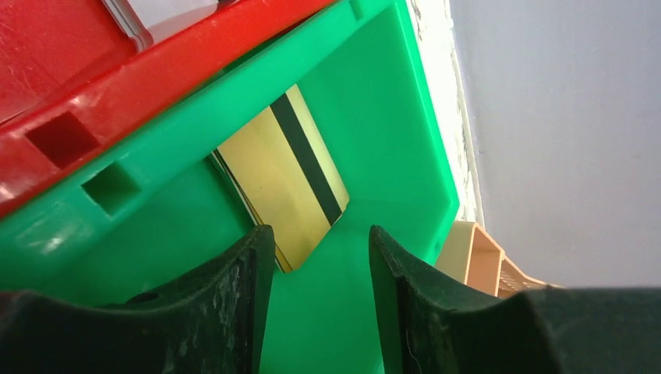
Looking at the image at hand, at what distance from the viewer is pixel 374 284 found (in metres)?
0.12

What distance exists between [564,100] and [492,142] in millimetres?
94

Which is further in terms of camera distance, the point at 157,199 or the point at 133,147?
the point at 157,199

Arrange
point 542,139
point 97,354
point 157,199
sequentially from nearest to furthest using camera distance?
point 97,354 → point 157,199 → point 542,139

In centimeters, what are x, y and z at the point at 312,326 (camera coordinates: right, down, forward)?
(-0.9, 6.2, 15.3)

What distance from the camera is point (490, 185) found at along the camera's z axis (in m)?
0.47

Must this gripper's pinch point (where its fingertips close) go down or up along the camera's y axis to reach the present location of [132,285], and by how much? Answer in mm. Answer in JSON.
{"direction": "down", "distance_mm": 19}

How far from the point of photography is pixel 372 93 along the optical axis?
0.16 m

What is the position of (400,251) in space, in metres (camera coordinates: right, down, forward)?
(0.022, 0.020, 0.109)

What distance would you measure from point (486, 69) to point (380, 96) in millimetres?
311

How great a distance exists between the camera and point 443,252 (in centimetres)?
17.9

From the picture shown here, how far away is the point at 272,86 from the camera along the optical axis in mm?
86

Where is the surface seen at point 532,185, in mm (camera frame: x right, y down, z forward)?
(261, -4, 437)

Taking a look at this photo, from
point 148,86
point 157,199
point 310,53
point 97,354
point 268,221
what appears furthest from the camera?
point 268,221

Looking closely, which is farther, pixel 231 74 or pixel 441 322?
pixel 231 74

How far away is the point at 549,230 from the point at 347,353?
42.5 centimetres

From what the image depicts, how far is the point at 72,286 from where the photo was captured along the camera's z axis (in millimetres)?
115

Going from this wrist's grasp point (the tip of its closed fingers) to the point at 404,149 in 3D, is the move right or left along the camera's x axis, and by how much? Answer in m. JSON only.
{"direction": "right", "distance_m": 0.040}

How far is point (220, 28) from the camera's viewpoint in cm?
7.7

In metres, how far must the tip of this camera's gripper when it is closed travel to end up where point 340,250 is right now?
0.04

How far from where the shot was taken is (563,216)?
1.414 ft

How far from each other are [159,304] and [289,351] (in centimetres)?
9.9

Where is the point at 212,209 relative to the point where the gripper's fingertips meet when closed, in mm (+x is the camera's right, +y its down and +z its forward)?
(-49, -10, 4)

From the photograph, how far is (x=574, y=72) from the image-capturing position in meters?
0.35

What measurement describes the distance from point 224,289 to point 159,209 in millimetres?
71

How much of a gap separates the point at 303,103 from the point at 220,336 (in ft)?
0.41

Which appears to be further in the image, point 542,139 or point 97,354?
point 542,139
